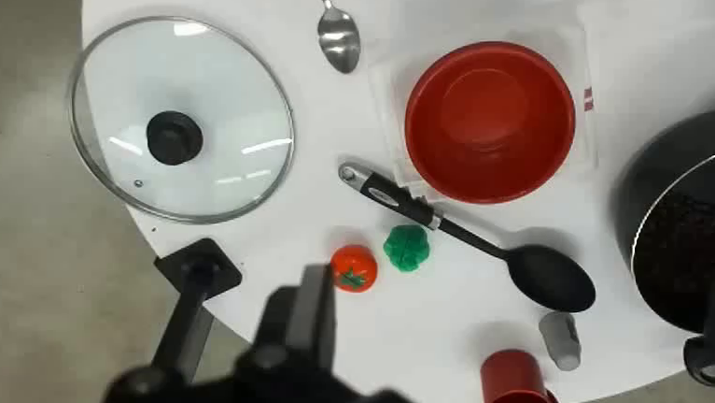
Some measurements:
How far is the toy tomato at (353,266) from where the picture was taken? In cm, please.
about 80 cm
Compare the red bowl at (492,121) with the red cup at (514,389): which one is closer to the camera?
the red bowl
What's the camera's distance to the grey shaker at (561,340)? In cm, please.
about 83 cm
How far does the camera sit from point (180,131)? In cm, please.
about 70 cm
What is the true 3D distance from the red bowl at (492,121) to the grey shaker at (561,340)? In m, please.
about 0.30 m
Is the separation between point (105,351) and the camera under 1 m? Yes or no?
no
